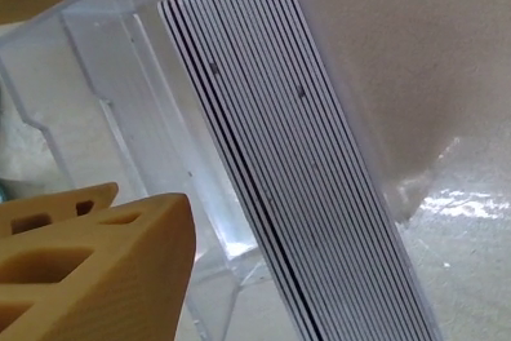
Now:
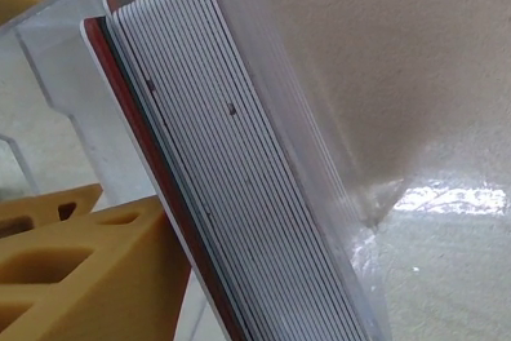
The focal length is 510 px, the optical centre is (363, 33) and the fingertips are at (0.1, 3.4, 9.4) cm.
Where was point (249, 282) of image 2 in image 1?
[311, 268]
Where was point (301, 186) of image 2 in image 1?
[369, 170]
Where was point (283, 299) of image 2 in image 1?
[345, 284]
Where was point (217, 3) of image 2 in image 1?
out of view
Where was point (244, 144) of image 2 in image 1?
[312, 127]
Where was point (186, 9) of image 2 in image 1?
out of view
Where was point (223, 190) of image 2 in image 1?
[288, 174]
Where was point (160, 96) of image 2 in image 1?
[224, 79]
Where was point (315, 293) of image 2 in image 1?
[379, 278]
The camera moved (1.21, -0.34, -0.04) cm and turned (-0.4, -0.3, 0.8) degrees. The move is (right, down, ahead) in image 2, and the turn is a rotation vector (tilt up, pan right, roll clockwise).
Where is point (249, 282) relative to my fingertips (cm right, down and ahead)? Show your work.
Match in image 1: (311, 268)
Lens distortion: small
Corrected for the turn = (311, 268) rotated by (0.4, 0.3, -0.8) degrees = (317, 264)
Disparity in x = 317 − 249 = 68 px
Pixels from centre = 317 − 363 = -46 px
Depth = (focal length × move right − pixels from centre × move ahead) ÷ disparity = (510 × 1.21 − (-46) × (-0.04)) ÷ 68 = (617.1 − 1.84) ÷ 68 = 615.26 ÷ 68 = 9.0 cm
Right of the camera = (x − centre x) × depth ÷ focal length = (249 − 363) × 9.0 ÷ 510 = -2.0 cm
Down from the camera = (y − centre y) × depth ÷ focal length = (282 − 33) × 9.0 ÷ 510 = 4.4 cm
Offset = (right, down, depth) − fingertips = (-2.0, 4.4, 9.0) − (0.1, 3.4, 9.4) = (-2.1, 1.0, -0.4) cm
Would the fingertips close on that exact spot? maybe
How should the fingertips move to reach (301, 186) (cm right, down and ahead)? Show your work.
Match in image 1: (369, 170)
Lens distortion: small
Corrected for the turn = (369, 170) rotated by (0.4, 0.3, -0.8) degrees = (374, 166)
Disparity in x = 374 − 301 = 73 px
Pixels from centre = 374 − 363 = 11 px
Depth = (focal length × move right − pixels from centre × move ahead) ÷ disparity = (510 × 1.21 − 11 × (-0.04)) ÷ 73 = (617.1 − (-0.44)) ÷ 73 = 617.54 ÷ 73 = 8.5 cm
Right of the camera = (x − centre x) × depth ÷ focal length = (301 − 363) × 8.5 ÷ 510 = -1.0 cm
Down from the camera = (y − centre y) × depth ÷ focal length = (186 − 33) × 8.5 ÷ 510 = 2.5 cm
Offset = (right, down, depth) − fingertips = (-1.0, 2.5, 8.5) − (0.1, 3.4, 9.4) = (-1.1, -0.9, -0.9) cm
Would the fingertips close on that exact spot? maybe
